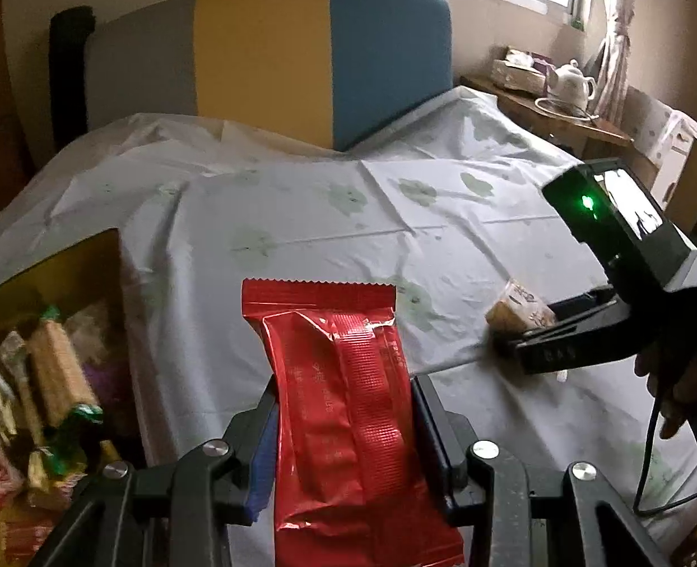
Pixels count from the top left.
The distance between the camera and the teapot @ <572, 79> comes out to 0.812 m.
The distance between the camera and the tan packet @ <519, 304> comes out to 0.247 m.
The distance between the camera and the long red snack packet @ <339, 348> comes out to 0.113 m.
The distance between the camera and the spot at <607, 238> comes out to 0.134 m.
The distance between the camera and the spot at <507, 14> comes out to 0.982 m.
